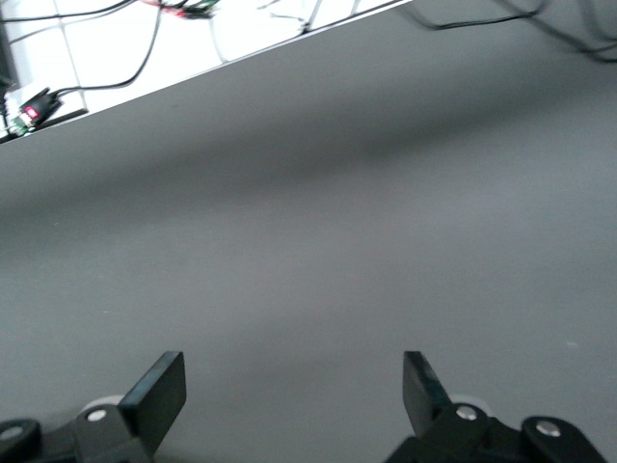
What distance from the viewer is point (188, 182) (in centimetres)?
56.0

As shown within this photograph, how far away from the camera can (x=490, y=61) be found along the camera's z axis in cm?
49.2

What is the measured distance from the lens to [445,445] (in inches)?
3.43

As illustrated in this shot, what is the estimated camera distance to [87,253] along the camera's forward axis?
0.591m

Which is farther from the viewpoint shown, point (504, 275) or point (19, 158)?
point (19, 158)

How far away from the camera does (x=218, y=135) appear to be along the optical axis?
21.65 inches

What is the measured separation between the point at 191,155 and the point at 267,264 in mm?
199

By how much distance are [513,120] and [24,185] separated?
2.449 ft

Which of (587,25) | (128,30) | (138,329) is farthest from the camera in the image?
(128,30)

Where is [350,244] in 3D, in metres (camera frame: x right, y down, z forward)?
(0.056, 0.016, 0.531)

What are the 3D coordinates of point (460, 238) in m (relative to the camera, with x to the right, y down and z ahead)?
(0.204, 0.008, 0.510)

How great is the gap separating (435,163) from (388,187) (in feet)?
0.230

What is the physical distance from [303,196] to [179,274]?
0.737 ft

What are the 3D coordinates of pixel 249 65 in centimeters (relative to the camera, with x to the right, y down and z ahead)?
(-9.0, -24.3, 53.8)

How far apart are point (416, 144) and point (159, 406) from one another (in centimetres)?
46.8

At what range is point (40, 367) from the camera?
61.3 cm

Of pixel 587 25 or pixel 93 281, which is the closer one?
pixel 587 25

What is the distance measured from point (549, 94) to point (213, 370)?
61.4 cm

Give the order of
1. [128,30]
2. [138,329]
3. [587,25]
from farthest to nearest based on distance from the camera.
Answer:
[128,30] > [138,329] > [587,25]

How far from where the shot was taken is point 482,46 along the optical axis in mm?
493

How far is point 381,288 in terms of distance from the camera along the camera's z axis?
528mm

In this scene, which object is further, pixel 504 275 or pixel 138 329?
pixel 138 329

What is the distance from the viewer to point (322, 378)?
1.797 ft
